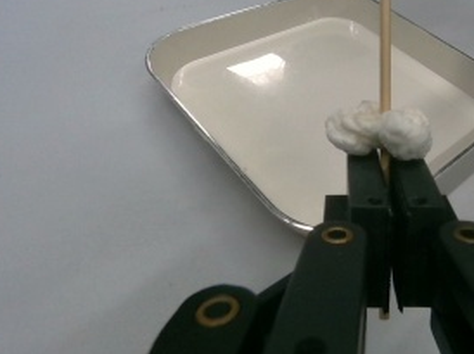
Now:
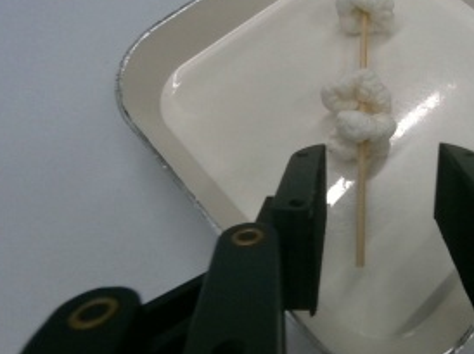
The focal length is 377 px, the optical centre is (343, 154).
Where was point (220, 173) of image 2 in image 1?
[210, 126]
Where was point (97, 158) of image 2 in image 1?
[114, 110]
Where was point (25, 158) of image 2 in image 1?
[56, 105]
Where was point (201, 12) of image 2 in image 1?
[213, 30]
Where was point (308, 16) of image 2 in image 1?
[288, 47]
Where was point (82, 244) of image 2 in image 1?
[90, 160]
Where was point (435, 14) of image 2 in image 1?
[378, 55]
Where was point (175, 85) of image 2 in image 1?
[184, 74]
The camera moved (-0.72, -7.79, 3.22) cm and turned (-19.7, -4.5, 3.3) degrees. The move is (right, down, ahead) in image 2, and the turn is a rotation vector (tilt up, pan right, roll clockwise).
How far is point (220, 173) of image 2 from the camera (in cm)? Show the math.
Same point in image 1: (210, 126)
Lens distortion: small
Corrected for the turn = (210, 126) rotated by (19.7, 4.5, -3.3) degrees = (228, -3)
Disparity in y = -3 - 173 = -176 px
Pixels from centre = -3 - 154 = -157 px
Depth = (focal length · move down - pixels from centre · move ahead) / disparity = (377 · (-7.79) - (-157) · 3.22) / (-176) = (-2936.83 - (-505.54)) / (-176) = -2431.29 / (-176) = 13.8 cm
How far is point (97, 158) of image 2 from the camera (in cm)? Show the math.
Same point in image 1: (114, 110)
Lens distortion: small
Corrected for the turn = (114, 110) rotated by (19.7, 4.5, -3.3) degrees = (127, -13)
Disparity in y = -13 - 158 = -171 px
Pixels from centre = -13 - 154 = -167 px
Depth = (focal length · move down - pixels from centre · move ahead) / disparity = (377 · (-7.79) - (-167) · 3.22) / (-171) = (-2936.83 - (-537.74)) / (-171) = -2399.09 / (-171) = 14.0 cm
